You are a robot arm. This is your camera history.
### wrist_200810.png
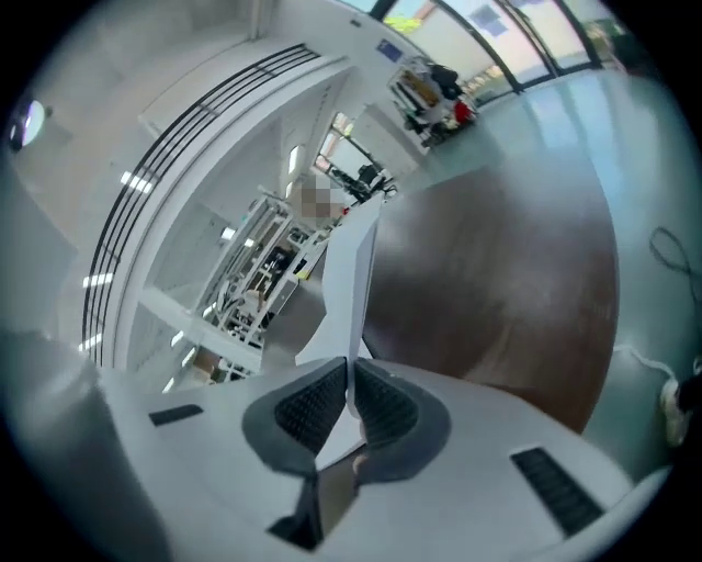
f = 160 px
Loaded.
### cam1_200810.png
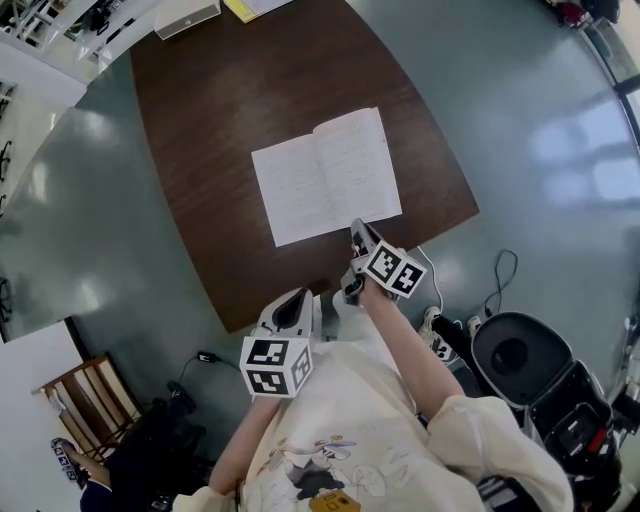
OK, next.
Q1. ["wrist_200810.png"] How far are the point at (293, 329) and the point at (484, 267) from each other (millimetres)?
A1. 567 mm

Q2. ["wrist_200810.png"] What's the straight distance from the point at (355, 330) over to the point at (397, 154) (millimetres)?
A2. 4519 mm

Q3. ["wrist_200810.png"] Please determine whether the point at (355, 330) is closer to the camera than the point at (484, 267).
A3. Yes

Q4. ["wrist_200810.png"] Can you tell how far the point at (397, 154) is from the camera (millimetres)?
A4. 3312 mm

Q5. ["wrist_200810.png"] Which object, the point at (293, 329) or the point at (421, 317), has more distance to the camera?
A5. The point at (293, 329)

